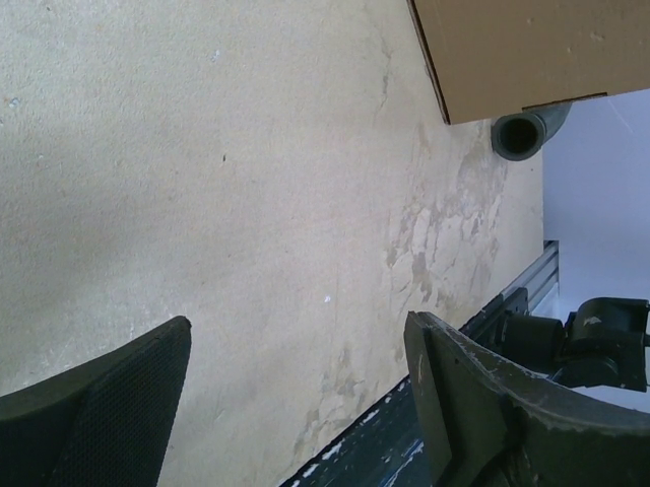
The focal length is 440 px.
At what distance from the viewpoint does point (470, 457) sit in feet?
0.34

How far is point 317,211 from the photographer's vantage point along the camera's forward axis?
27.2cm

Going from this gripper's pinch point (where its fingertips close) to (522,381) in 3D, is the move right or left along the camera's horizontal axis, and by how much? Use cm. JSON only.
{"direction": "right", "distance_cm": 4.8}

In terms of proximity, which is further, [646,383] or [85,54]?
[646,383]

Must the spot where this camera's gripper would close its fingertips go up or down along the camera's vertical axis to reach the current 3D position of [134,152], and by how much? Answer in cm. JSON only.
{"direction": "up", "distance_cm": 6.3}

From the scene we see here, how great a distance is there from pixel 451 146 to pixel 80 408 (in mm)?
390

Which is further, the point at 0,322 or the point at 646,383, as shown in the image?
the point at 646,383

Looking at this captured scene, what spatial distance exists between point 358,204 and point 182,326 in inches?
7.22

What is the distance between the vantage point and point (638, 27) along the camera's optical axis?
288mm

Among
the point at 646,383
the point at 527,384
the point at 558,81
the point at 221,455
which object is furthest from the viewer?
the point at 646,383

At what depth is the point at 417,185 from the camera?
36.8 cm

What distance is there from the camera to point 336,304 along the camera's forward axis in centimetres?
29.0

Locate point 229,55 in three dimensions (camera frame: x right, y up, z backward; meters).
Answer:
(-0.047, 0.093, -0.216)

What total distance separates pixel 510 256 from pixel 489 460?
516 millimetres

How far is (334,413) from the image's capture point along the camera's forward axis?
0.29 m

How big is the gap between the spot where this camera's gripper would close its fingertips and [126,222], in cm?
8.8

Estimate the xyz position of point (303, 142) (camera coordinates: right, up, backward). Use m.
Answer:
(-0.013, 0.060, -0.259)

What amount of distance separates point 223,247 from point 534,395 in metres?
0.17

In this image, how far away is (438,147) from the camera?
0.39 meters

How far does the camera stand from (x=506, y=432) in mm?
82

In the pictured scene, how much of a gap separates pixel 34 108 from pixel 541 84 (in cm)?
33.7

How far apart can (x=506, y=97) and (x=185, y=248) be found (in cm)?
29.2

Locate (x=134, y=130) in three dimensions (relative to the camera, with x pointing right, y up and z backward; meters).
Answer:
(-0.079, 0.047, -0.181)

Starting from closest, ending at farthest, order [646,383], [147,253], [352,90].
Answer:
[147,253]
[352,90]
[646,383]

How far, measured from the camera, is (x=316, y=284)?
273 millimetres

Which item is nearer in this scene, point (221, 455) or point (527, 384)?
point (527, 384)

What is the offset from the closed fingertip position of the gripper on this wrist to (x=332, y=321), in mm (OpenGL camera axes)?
(12, -26, -139)
